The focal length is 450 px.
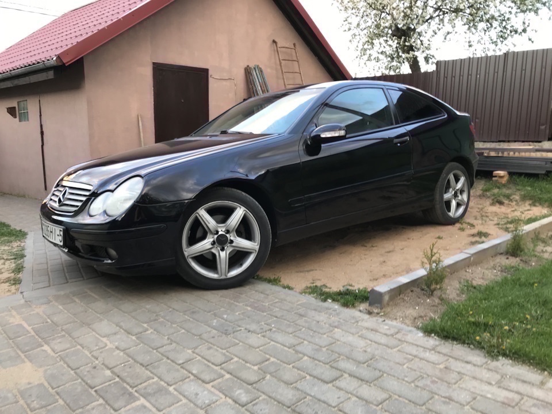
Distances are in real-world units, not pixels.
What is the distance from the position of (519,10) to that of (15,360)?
72.1 feet

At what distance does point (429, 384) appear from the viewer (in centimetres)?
234

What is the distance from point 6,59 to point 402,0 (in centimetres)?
1499

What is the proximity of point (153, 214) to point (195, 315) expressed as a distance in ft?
2.62

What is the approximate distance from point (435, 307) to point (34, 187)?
8745 millimetres

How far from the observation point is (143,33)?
8.09 meters

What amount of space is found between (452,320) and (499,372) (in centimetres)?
56

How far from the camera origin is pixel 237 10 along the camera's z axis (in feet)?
32.0

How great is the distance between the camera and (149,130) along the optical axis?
8.34 metres

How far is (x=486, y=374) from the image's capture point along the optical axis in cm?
242

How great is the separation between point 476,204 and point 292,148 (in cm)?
412

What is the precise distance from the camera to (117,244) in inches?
129

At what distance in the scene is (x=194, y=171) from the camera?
3504 mm

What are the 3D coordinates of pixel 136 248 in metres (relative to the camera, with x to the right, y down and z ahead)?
(-1.02, 0.31, 3.32)

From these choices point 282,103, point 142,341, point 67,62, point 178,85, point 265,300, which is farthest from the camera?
point 178,85

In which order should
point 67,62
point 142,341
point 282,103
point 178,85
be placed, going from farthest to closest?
point 178,85
point 67,62
point 282,103
point 142,341

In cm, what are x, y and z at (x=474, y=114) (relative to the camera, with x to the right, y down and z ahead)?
(449, -210, 1028)

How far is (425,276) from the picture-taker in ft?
11.8

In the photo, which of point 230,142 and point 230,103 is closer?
point 230,142

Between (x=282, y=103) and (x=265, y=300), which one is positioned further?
(x=282, y=103)

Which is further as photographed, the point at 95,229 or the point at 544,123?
the point at 544,123

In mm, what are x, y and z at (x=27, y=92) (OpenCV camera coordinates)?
(-5002, -2313, 9148)

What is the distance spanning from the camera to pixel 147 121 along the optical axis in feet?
27.2
